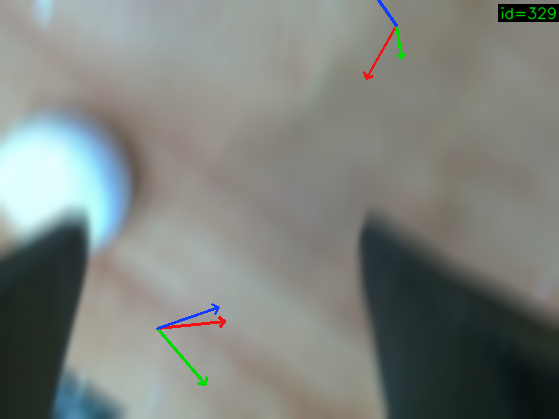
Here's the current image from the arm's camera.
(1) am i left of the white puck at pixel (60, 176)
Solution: No.
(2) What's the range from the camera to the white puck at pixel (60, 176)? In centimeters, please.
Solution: 19.5
